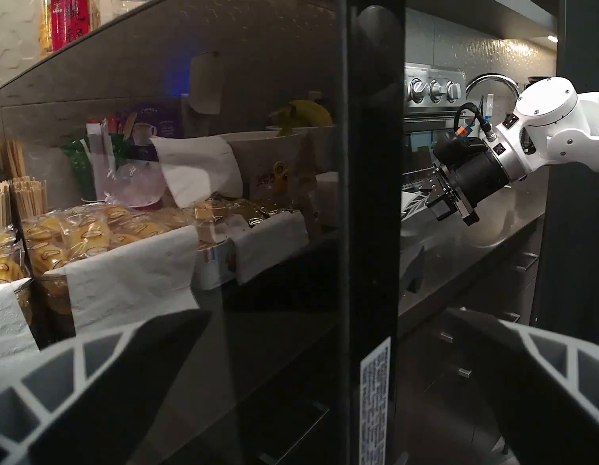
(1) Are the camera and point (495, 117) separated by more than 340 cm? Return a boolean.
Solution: False
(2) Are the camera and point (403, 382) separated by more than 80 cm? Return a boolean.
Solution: False
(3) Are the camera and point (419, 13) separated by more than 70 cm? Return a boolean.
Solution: True
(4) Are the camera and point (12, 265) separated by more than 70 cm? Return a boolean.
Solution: False
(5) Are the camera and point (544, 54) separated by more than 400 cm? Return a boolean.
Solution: False
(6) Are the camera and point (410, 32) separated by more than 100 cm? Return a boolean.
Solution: True
